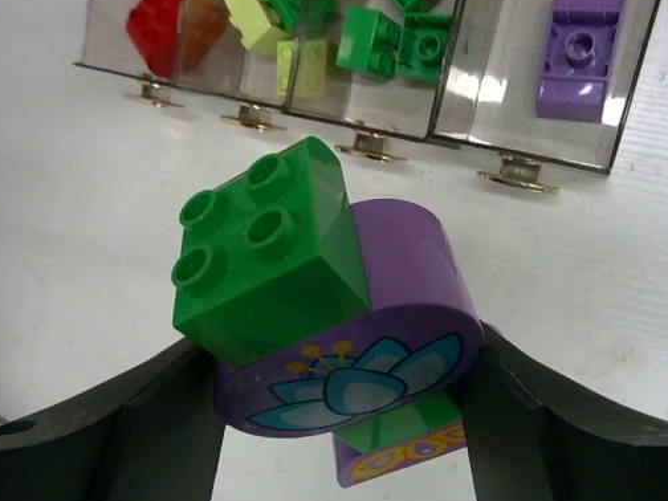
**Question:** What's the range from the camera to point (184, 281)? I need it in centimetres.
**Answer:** About 9.8 cm.

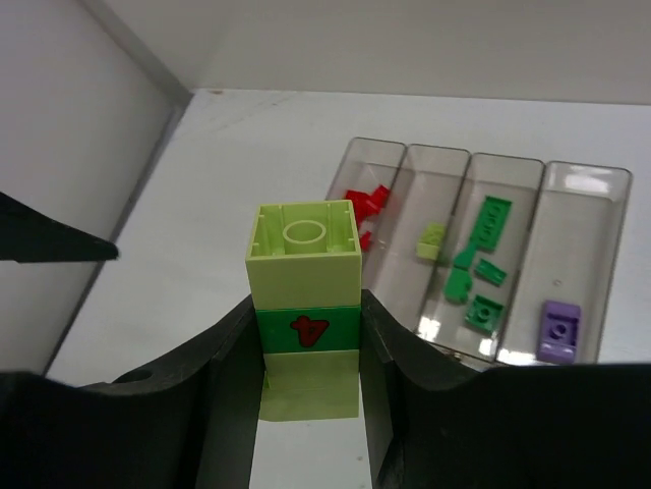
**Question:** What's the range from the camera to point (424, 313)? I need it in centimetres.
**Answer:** About 47.1 cm.

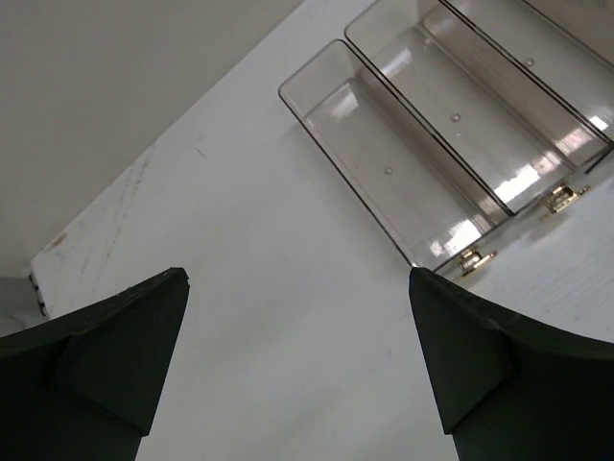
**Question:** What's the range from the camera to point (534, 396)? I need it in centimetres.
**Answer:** About 6.8 cm.

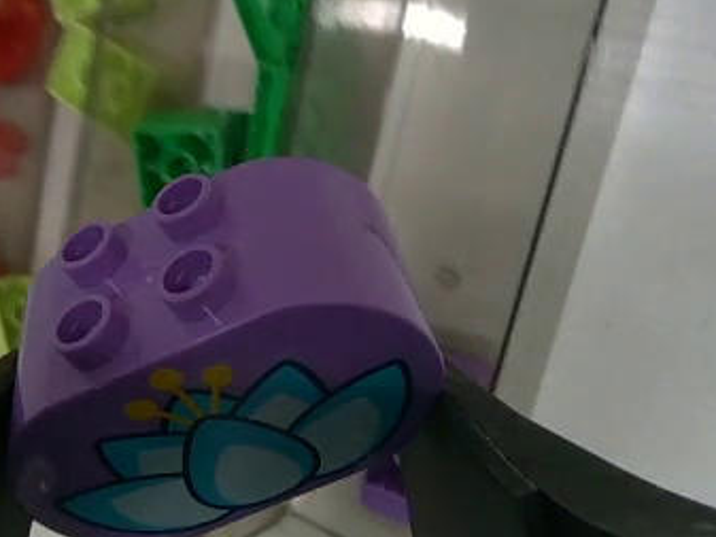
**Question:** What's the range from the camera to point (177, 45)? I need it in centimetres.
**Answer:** About 32.0 cm.

